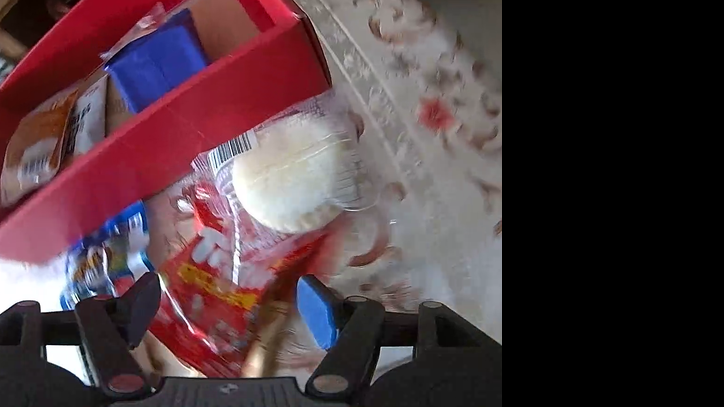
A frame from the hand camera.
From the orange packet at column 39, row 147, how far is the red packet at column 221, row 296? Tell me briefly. Roughly 0.201 meters.
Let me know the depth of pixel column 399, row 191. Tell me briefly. Somewhere near 0.175 meters.
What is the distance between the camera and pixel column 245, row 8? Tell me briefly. 0.245 meters.
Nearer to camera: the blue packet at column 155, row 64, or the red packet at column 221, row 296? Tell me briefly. It's the red packet.
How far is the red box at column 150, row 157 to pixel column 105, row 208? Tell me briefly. approx 0.060 meters
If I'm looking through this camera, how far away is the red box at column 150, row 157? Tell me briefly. Close to 0.194 meters.
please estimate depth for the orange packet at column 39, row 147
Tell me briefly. Estimated at 0.247 meters.
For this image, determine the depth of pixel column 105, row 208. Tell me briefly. It's about 0.224 meters away.
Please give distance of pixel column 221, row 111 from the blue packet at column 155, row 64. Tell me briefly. Roughly 0.081 meters in a straight line.
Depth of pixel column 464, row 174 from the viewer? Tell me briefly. I'd estimate 0.162 meters.
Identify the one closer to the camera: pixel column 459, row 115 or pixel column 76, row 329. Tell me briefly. Pixel column 76, row 329, by the look of it.
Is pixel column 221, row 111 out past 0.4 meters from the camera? Nope.
